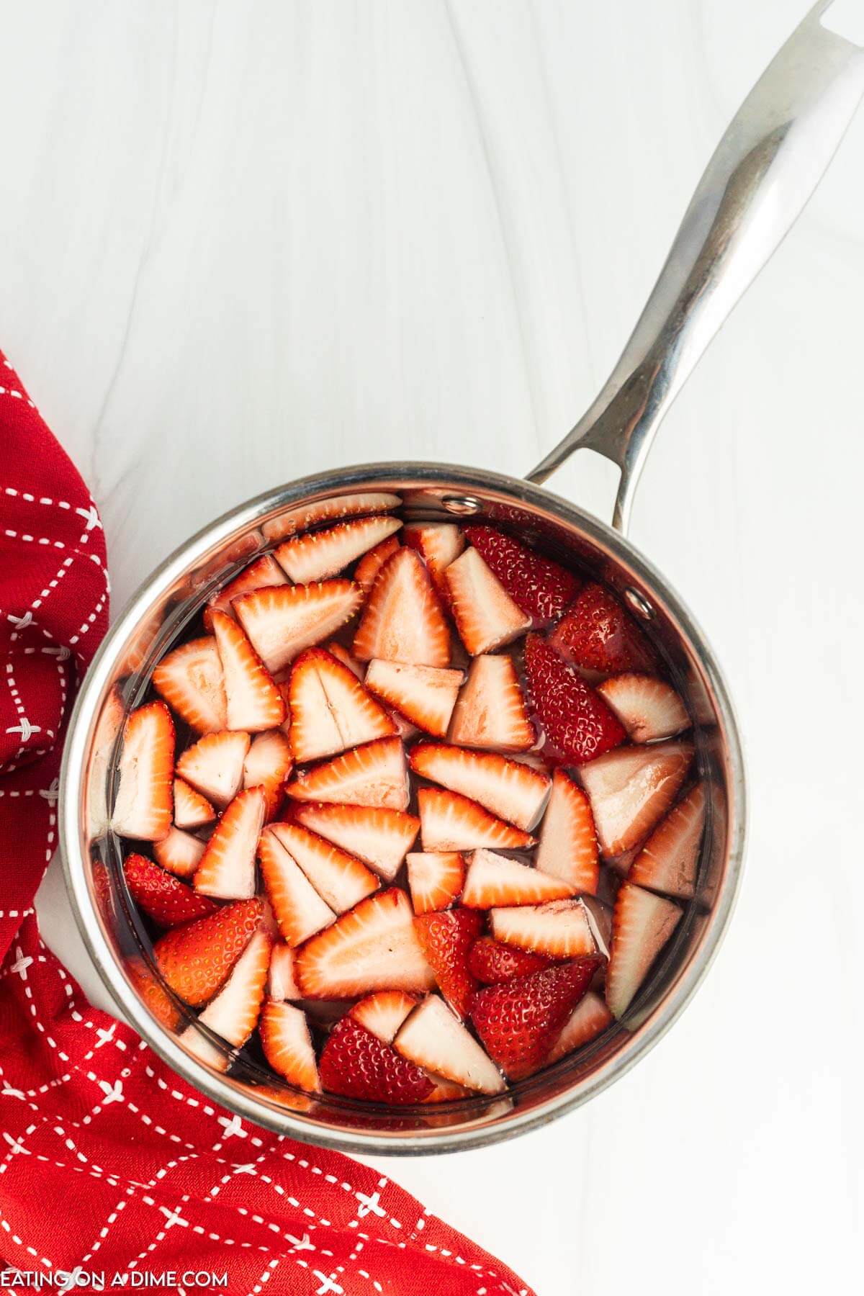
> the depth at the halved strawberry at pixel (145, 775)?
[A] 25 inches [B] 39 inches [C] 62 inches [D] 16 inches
[D] 16 inches
